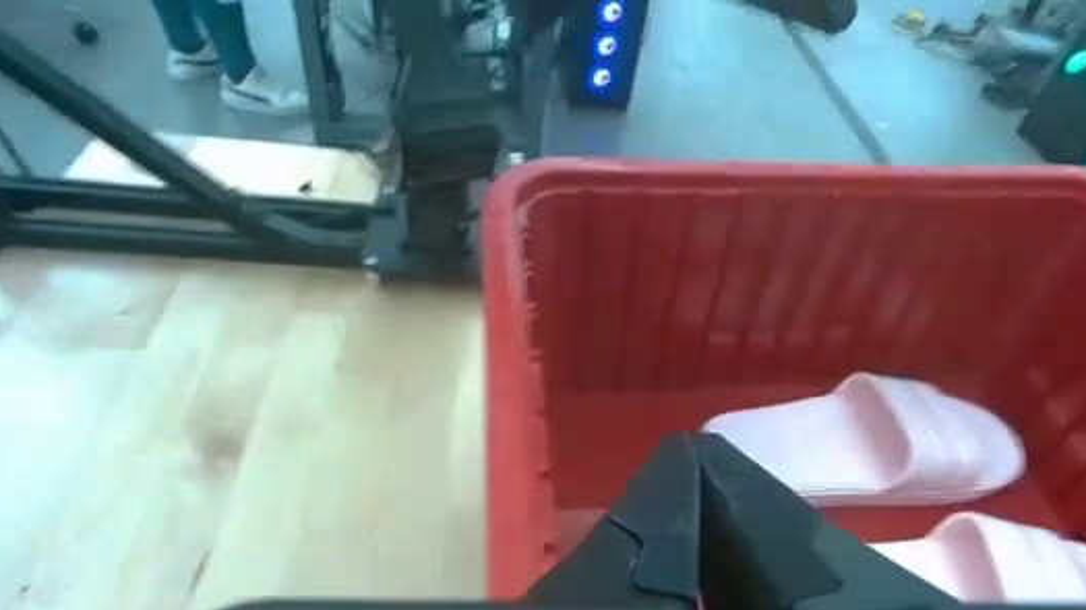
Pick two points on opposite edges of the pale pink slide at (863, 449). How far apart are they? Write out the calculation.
Real size: about 10.0 cm
Edges: (863, 373), (863, 505)
Size in pixels = 505 - 373 = 132 px
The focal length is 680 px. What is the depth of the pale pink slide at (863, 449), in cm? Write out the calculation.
Distance = focal length * real size / size in pixels = 680 * 10.0 / 132 = 51.5 cm
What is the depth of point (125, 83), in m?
2.362
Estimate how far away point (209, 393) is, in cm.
50.3
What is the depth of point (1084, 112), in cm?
300.5
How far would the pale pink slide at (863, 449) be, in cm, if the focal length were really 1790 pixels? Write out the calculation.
Distance = focal length * real size / size in pixels = 1790 * 10.0 / 132 = 135.6 cm
